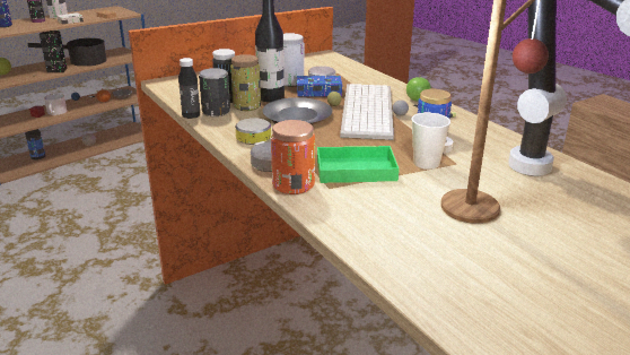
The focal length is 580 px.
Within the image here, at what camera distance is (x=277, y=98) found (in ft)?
5.322

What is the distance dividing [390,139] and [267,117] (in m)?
0.322

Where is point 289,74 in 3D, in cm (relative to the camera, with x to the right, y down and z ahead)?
(-7.4, -30.4, 170.8)

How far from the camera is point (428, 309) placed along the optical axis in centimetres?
87.6

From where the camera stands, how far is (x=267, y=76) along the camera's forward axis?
1.586 metres

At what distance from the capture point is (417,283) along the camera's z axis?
3.051 feet

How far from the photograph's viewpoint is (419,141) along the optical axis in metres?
1.245

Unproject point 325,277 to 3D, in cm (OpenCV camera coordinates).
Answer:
(4.1, 36.6, 215.3)

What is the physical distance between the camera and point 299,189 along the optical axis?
1166 millimetres

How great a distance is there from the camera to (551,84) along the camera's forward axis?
117.3cm

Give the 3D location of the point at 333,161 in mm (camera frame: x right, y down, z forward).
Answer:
(42, -37, 1299)

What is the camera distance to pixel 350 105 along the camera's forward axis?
1558 mm

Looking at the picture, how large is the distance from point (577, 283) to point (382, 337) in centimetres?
103.6

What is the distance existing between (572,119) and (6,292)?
2.459 metres

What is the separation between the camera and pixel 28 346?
1.864 metres

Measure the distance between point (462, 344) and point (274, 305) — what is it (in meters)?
1.271
